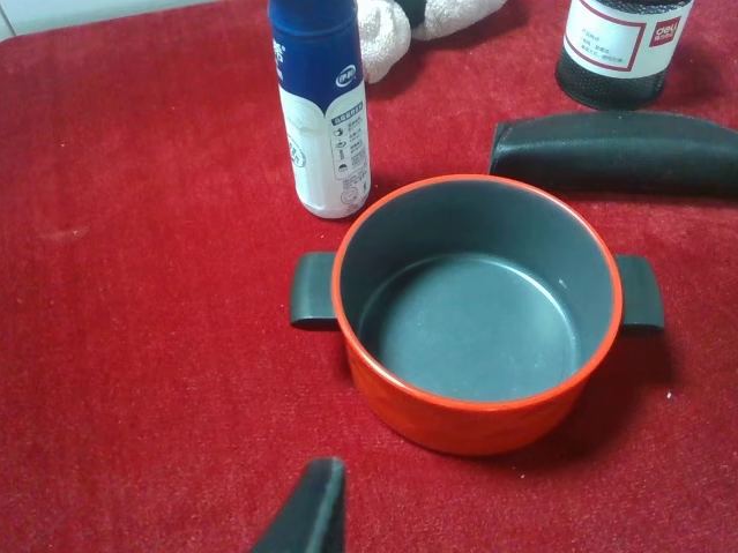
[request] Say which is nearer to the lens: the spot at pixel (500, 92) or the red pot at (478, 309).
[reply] red pot at (478, 309)
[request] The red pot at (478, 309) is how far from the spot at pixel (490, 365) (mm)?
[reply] 35
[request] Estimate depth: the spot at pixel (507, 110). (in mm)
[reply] 519
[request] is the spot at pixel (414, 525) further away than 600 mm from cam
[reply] Nope.
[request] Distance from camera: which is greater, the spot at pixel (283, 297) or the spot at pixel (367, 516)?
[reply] spot at pixel (283, 297)
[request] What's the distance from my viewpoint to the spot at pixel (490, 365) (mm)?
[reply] 381
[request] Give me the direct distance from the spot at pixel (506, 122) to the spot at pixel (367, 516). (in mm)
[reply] 266
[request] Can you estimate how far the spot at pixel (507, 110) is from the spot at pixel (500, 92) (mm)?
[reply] 19
